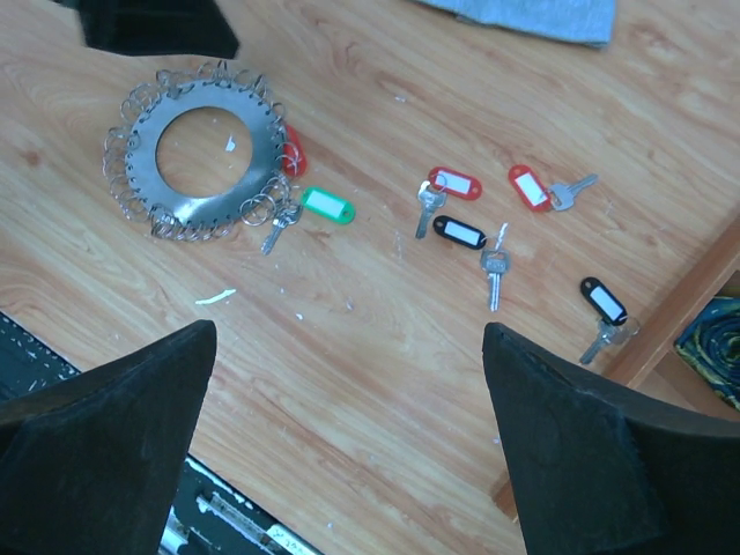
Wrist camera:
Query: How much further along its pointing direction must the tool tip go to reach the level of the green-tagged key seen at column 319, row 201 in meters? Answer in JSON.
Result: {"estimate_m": 0.219}
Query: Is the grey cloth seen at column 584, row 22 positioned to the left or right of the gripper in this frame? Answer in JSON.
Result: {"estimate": "right"}
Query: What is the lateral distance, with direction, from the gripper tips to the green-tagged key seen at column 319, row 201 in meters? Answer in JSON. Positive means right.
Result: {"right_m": -0.034}
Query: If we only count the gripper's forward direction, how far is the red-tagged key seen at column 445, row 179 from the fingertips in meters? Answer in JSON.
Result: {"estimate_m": 0.238}
